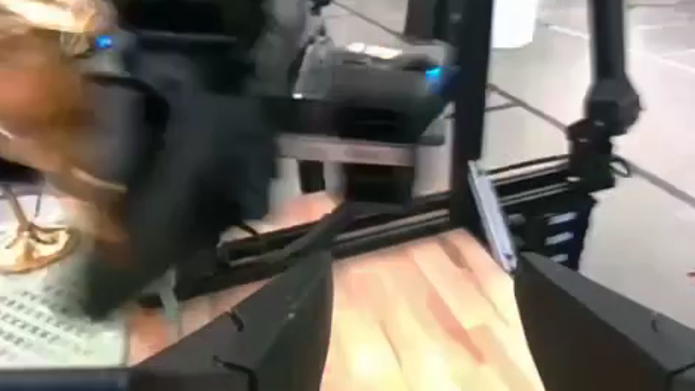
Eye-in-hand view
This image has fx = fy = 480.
The spot at pixel (507, 265) is how far from the camera?
61.8 centimetres.
Determine whether the spot at pixel (621, 237) is positioned farther from the camera than the spot at pixel (673, 145). (yes/no)
No.
Of the spot at pixel (583, 328) and the spot at pixel (657, 291), which one is farther from the camera?
The spot at pixel (657, 291).
Looking at this photo, is the spot at pixel (363, 153) or the spot at pixel (225, 356) farther from where the picture was taken?
The spot at pixel (363, 153).
how far away is the spot at pixel (363, 153) from the spot at pixel (657, 291)
186.5 centimetres.
